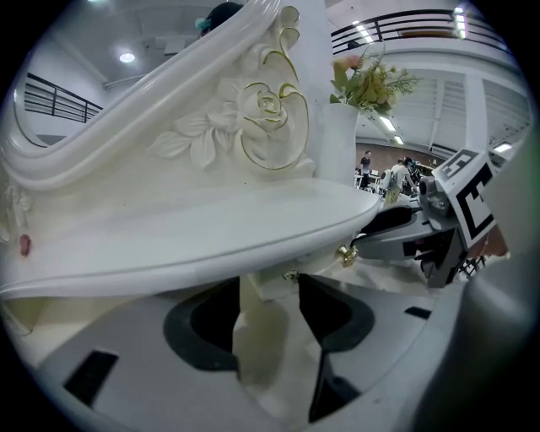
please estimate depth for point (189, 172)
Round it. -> Approx. 5 inches.
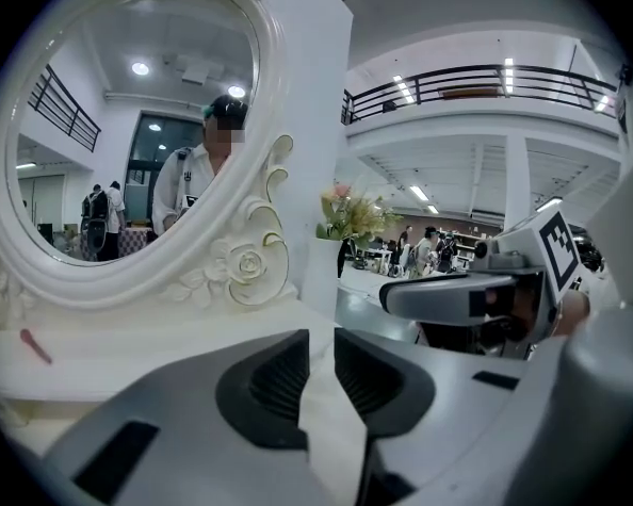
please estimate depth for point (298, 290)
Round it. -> Approx. 14 inches.
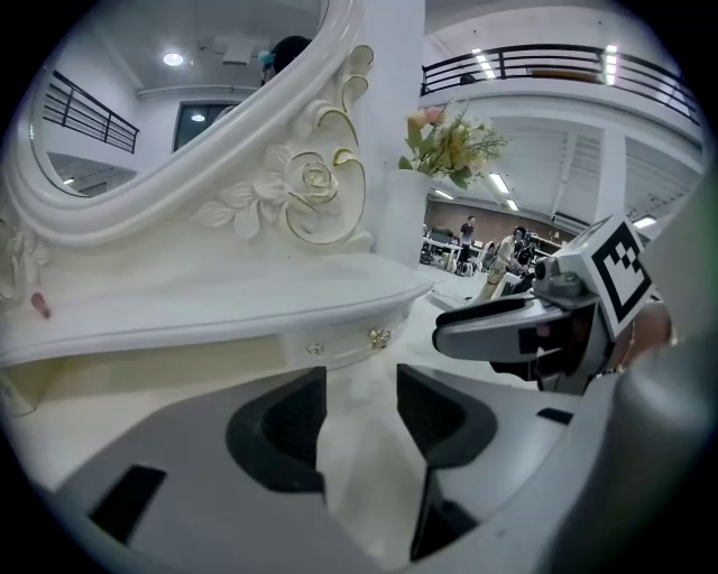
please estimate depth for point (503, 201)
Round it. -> Approx. 128 inches.
